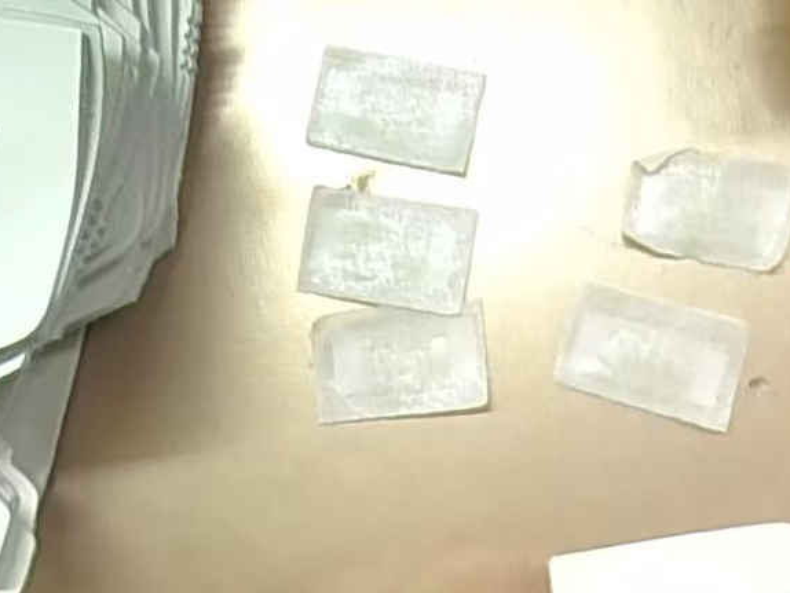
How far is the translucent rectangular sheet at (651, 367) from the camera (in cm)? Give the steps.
Opposite edges: (564, 331), (739, 379)
Actual size ≈ 5.7 cm
Size in pixels = √((739 − 564)² + (379 − 331)²) = 181 px
Focal length ≈ 880 px
Depth = focal length × actual size / size in pixels = 880 × 5.7 / 181 = 27.7 cm
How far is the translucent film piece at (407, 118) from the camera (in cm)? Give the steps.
Opposite edges: (313, 93), (477, 126)
Actual size ≈ 5.4 cm
Size in pixels = √((477 − 313)² + (126 − 93)²) = 167 px
Depth = focal length × actual size / size in pixels = 880 × 5.4 / 167 = 28.5 cm
